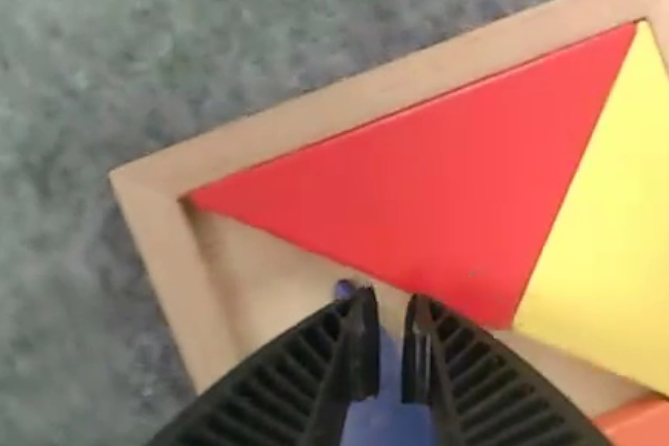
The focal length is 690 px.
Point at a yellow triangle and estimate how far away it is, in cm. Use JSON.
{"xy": [637, 288], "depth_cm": 14.5}
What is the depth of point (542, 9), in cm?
14.4
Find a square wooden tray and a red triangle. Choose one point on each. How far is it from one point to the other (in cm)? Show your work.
Square wooden tray: pixel (232, 283), depth ≈ 14.3 cm
Red triangle: pixel (439, 196), depth ≈ 14.0 cm
Gap across the image ≈ 4.6 cm
Depth gap = 14.3 - 14.0 = 0.3 cm
Distance = sqrt(gap across the image^2 + depth gap^2) = sqrt(4.6^2 + 0.3^2) = 4.6 cm
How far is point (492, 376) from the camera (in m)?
0.105
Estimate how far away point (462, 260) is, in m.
0.141
